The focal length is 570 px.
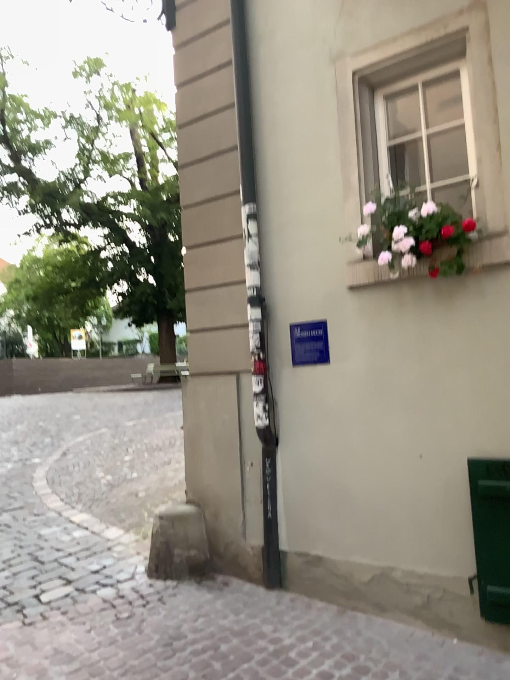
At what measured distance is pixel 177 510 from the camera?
413 centimetres

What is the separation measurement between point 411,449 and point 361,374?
52 cm

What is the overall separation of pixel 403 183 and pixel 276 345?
1304 mm

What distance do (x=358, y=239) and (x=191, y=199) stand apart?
4.67 feet

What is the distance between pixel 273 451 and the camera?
12.1 feet

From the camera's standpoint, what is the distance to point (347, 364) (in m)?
3.48

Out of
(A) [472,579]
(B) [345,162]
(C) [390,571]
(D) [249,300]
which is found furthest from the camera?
(D) [249,300]

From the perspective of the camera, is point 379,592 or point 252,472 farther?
point 252,472

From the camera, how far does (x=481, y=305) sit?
304cm

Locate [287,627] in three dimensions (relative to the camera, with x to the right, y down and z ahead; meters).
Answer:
(0.17, 1.61, 3.16)

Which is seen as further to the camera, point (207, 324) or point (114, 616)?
point (207, 324)

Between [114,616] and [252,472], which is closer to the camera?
[114,616]

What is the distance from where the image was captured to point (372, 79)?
11.8 feet

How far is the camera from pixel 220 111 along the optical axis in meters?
4.07

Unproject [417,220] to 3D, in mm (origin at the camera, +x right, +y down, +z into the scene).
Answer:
(865, -632, 3049)

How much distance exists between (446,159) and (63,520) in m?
4.11

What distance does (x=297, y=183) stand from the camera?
146 inches

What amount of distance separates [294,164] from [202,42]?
1281 mm

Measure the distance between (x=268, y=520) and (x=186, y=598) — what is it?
0.70m

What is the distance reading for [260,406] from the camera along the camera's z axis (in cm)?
370

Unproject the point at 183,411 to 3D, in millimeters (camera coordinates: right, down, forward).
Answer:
(-536, 543, 4180)

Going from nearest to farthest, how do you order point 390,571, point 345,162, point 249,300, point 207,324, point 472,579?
point 472,579 < point 390,571 < point 345,162 < point 249,300 < point 207,324

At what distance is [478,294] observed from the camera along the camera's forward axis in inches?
120
